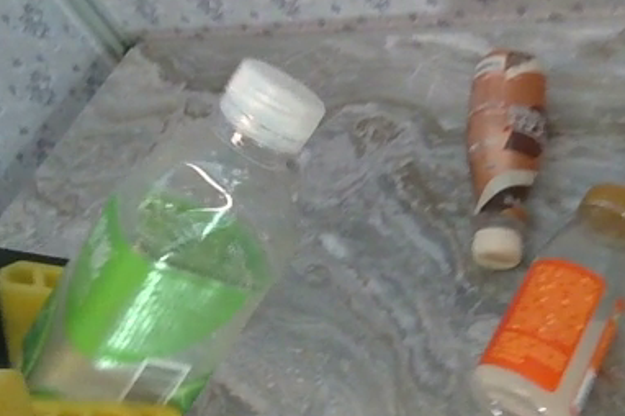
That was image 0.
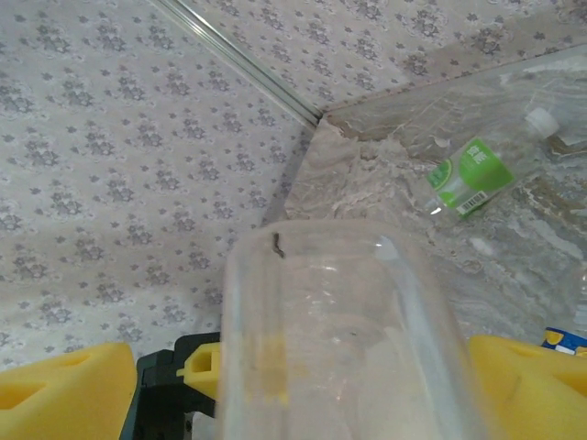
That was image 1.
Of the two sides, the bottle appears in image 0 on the left.
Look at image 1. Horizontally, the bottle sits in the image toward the right.
